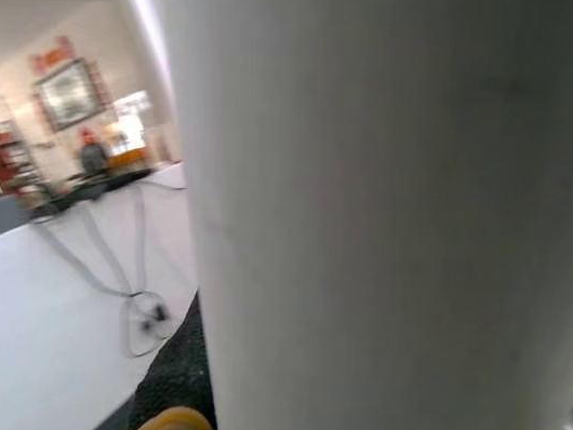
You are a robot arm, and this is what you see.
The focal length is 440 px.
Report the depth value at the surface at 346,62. 4.0cm
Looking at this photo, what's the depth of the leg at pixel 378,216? 4.4cm
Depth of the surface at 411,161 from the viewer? 4.2cm
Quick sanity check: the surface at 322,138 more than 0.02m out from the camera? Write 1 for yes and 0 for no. 1
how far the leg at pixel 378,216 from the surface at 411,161 0.6cm
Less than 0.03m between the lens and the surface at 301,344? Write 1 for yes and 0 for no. 0
